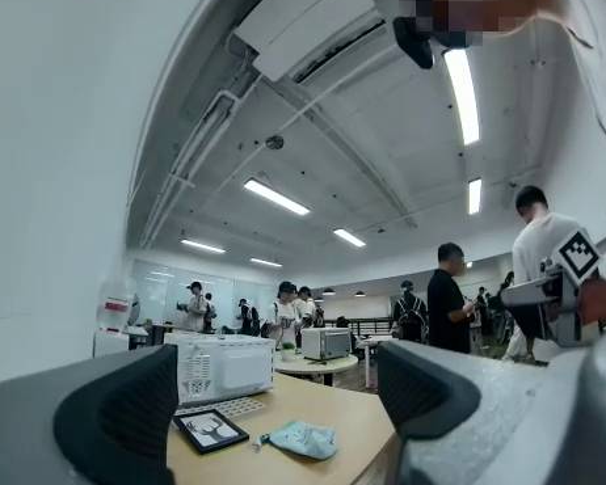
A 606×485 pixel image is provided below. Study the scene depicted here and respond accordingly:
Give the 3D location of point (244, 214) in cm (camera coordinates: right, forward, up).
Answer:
(-154.4, 509.4, 76.1)

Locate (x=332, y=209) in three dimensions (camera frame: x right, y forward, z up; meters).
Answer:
(0.735, 4.888, 0.831)

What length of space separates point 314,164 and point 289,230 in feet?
9.244

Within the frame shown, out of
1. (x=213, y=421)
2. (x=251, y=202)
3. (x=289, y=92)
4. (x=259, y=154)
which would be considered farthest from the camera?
(x=251, y=202)

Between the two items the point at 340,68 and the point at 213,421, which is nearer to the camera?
the point at 213,421

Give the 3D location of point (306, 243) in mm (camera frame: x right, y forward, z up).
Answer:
(115, 6746, -20)

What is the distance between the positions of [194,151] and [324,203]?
10.317 ft

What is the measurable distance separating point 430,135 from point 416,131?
10.56 inches

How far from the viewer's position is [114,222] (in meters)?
1.237

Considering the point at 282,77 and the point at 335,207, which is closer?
the point at 282,77

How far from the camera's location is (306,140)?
293.1 centimetres

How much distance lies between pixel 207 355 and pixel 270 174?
11.636 ft

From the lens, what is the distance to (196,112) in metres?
2.217

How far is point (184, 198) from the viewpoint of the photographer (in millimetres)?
4263

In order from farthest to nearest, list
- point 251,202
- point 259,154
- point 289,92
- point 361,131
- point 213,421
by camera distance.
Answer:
point 251,202, point 259,154, point 361,131, point 289,92, point 213,421

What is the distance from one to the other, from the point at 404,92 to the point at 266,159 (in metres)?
2.329

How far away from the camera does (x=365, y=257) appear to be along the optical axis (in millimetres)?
5853

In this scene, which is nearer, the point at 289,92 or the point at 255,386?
the point at 255,386

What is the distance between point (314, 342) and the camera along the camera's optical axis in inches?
64.24

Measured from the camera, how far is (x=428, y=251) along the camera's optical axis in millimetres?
4858

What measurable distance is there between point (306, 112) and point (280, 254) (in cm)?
501.8

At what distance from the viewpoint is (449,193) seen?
3823 mm

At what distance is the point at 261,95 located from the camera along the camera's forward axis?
216.5 centimetres
